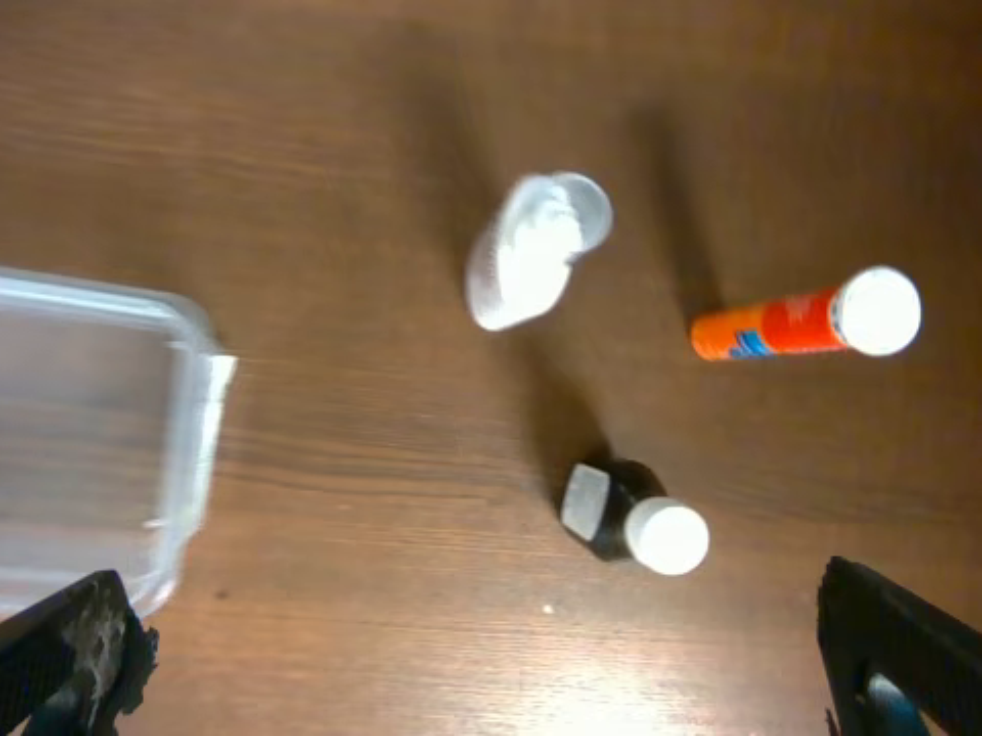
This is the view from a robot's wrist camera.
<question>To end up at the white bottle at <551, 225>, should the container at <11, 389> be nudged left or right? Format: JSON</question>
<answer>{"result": "right"}</answer>
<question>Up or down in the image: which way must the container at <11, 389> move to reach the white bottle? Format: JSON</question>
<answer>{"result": "up"}</answer>
